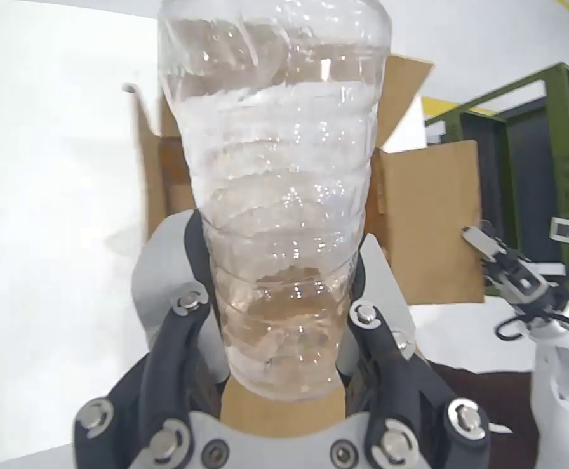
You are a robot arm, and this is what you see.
The point at (355, 84) is how far from the camera (meters)?

0.08 meters

What's the depth of the bottle located at (276, 157) in this frame (meters)?

0.09 meters

What's the camera depth reading for the point at (486, 11) (meters)?

2.15 meters

I'd like the distance from the camera to the point at (122, 207). In meters, please.

0.43 meters

Distance between the bottle located at (276, 157) and the point at (467, 87) please
In meters, please.

2.37 meters

Estimate depth: the point at (453, 339). In meters, please.

1.73 meters

What's the camera's distance to the point at (467, 87) (meters)?

1.93 meters

